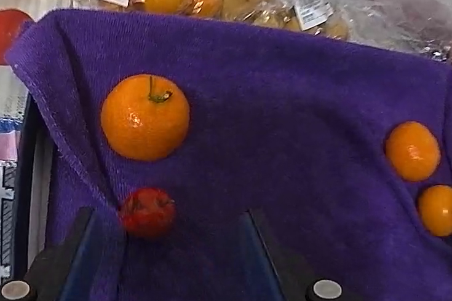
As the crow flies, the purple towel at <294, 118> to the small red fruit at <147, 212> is 12 centimeters.
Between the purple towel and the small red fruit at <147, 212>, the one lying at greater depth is the purple towel.
